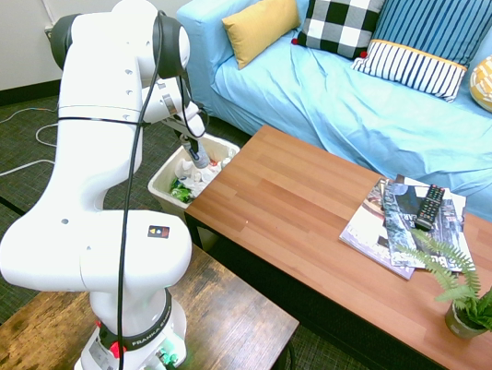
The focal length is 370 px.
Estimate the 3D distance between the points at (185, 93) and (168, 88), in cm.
4.7
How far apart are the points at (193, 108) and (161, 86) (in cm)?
14.3
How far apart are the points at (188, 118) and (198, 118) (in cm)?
3.6
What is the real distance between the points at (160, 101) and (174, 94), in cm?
4.1
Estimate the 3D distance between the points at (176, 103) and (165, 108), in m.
0.031
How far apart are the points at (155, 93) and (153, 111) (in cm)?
4.6
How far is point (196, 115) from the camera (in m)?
1.102
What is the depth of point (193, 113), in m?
1.085
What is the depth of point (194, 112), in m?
1.088
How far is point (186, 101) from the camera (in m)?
0.986
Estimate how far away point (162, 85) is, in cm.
97.1
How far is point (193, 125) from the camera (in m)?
1.092
